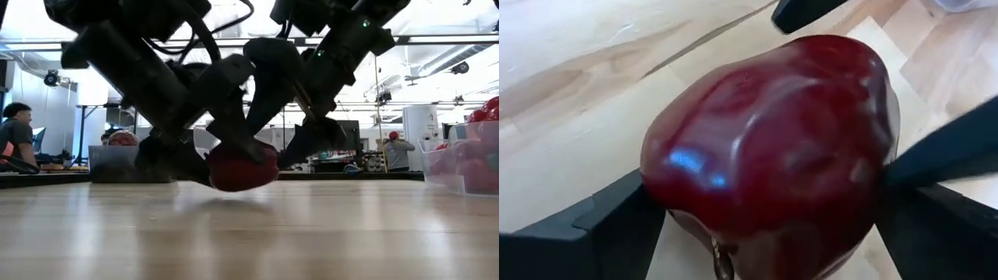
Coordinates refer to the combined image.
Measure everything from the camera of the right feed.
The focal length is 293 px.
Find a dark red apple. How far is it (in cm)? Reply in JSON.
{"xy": [766, 154], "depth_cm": 6.6}
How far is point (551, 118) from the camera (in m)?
0.112
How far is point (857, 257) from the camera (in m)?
0.142
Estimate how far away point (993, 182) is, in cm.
20.7
